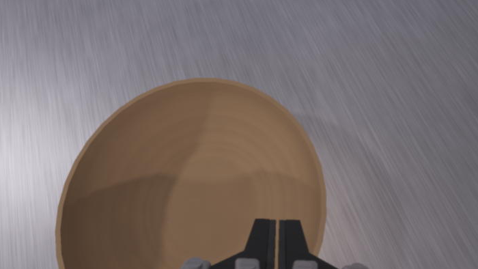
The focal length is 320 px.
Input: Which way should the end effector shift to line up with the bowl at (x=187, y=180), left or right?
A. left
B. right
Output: A. left
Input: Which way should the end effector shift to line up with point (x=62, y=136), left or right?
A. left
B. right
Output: A. left
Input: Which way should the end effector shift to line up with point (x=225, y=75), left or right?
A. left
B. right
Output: A. left
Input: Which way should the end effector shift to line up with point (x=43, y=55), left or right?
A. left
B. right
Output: A. left
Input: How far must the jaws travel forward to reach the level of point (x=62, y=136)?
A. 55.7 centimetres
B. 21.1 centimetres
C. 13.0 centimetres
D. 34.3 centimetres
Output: C. 13.0 centimetres
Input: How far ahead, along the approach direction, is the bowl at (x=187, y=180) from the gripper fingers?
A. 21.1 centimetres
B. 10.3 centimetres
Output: B. 10.3 centimetres
